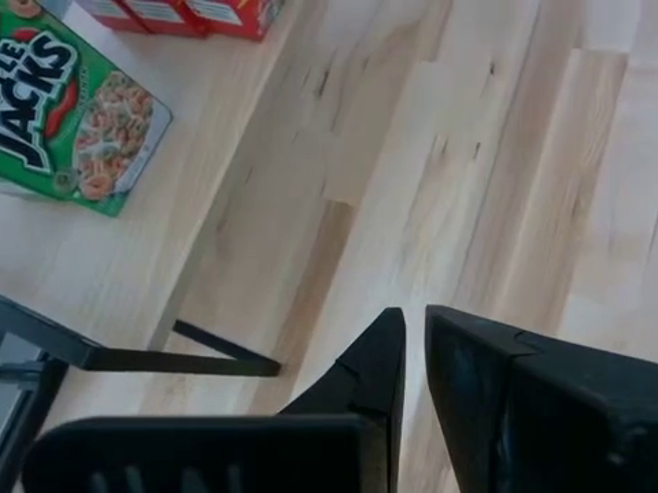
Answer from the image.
Input: please estimate depth for pixel (x=490, y=358)
Answer in a sentence.
Output: I'd estimate 6.7 centimeters.
Input: what depth is pixel (x=572, y=149) at
Tell me briefly.
Output: Somewhere near 32.9 centimeters.
Input: Roughly how far is pixel (x=572, y=149) from pixel (x=63, y=163) in the actual scene? Tell me briefly.
Output: 33.7 centimeters or so.
Input: Compute the norm of the vector from pixel (x=258, y=23) to pixel (x=310, y=300). Answer in a sentence.
Output: They're about 20.8 centimeters apart.
Input: What's the camera's distance to pixel (x=416, y=236)? Answer in a sentence.
Output: That's 35.6 centimeters.
